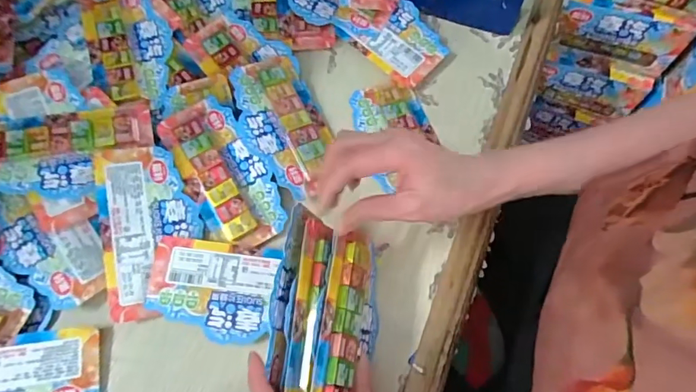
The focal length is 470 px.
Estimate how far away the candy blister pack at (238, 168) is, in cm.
42.4
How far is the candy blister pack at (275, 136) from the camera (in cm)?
43.8
